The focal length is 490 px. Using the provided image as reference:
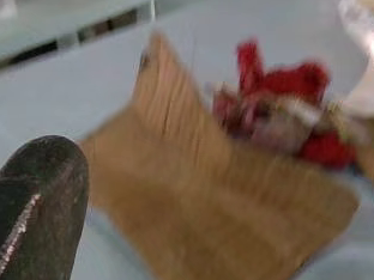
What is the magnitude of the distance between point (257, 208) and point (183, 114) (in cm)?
4.5

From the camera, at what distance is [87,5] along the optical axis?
103.8cm

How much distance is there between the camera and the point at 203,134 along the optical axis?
184 millimetres

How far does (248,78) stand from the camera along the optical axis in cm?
21.0

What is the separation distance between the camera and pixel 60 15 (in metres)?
1.001

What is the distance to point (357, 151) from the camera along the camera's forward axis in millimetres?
204

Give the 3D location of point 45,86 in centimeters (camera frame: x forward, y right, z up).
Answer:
(27.0, -7.8, 3.0)

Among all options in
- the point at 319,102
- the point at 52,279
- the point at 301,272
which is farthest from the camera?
the point at 319,102

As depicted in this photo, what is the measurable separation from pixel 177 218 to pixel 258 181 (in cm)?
3.3

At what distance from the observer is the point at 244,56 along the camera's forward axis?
21.5cm

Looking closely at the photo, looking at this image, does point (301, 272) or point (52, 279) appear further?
point (301, 272)

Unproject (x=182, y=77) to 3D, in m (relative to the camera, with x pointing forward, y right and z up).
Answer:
(0.177, -0.001, 0.023)

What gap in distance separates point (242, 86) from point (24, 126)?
0.110 metres

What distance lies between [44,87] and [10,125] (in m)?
0.035

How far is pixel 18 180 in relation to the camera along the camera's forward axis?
78 mm

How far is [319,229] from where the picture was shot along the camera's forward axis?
177 mm

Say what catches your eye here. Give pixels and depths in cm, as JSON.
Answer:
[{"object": "brown cardboard scrap", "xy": [211, 205], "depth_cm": 18.6}]

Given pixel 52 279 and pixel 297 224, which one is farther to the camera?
pixel 297 224
